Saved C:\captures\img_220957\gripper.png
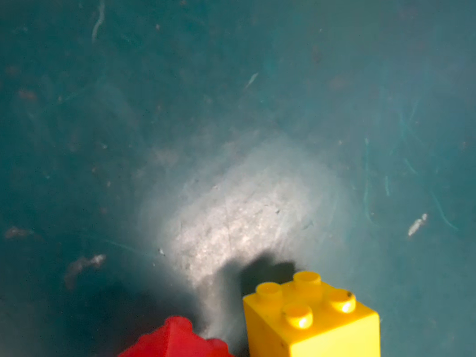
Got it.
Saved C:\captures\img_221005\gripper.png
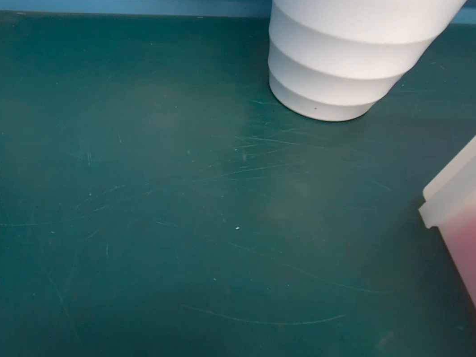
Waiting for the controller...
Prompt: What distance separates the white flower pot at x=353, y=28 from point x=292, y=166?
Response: Roughly 0.086 metres

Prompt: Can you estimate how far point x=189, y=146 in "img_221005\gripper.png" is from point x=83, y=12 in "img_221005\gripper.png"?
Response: Roughly 0.243 metres

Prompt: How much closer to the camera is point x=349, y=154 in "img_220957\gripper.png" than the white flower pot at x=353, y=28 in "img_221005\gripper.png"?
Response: 0.080 metres

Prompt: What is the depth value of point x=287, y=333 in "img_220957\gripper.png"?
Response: Roughly 0.096 metres

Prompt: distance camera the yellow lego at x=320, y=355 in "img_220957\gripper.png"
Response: Roughly 0.096 metres

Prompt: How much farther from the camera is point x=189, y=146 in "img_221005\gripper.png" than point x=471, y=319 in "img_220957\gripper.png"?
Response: 0.051 metres

